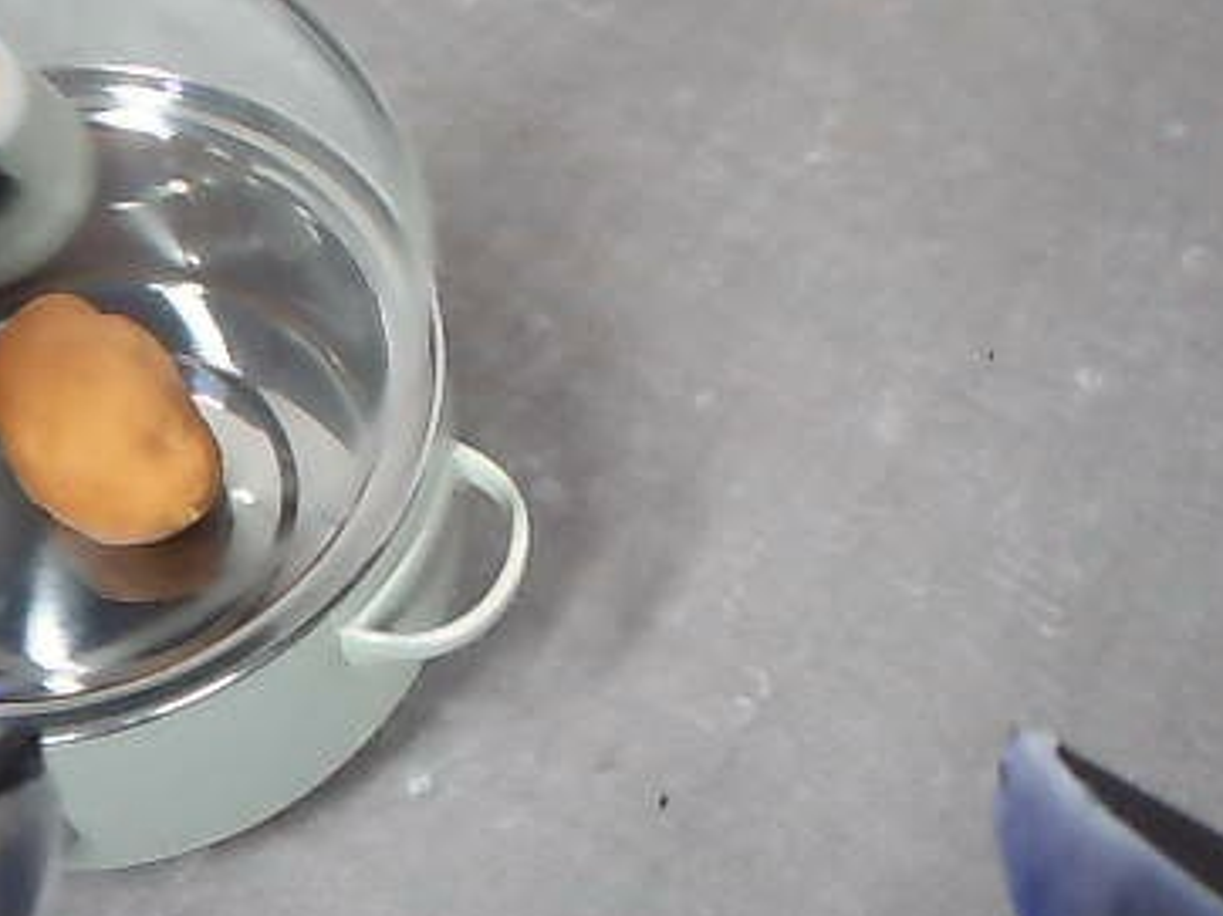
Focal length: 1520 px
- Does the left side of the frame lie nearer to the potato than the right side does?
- yes
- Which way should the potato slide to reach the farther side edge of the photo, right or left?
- right
